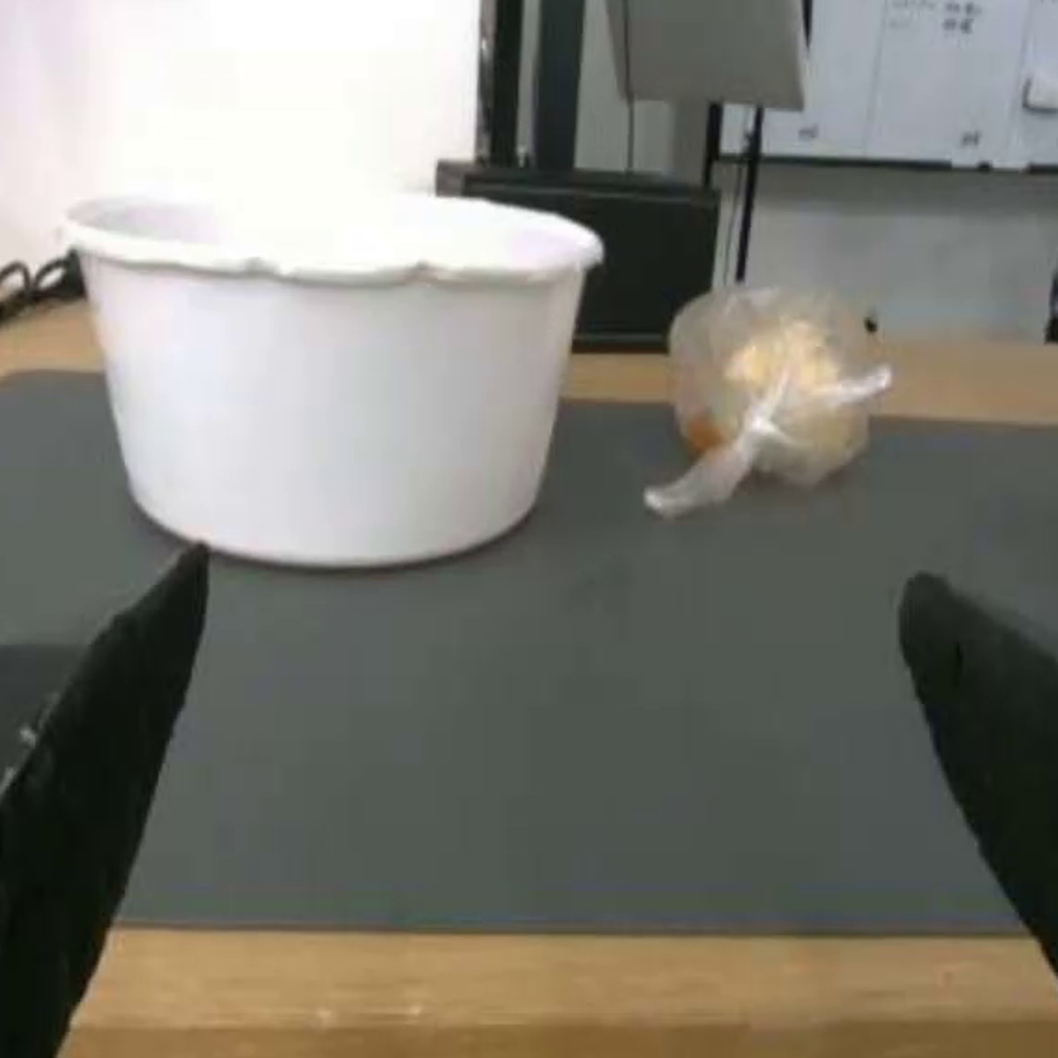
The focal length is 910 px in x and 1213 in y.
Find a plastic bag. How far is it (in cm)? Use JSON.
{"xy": [777, 392], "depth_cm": 44.0}
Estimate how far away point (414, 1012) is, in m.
0.198
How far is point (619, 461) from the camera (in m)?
0.472
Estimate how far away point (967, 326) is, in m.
3.106
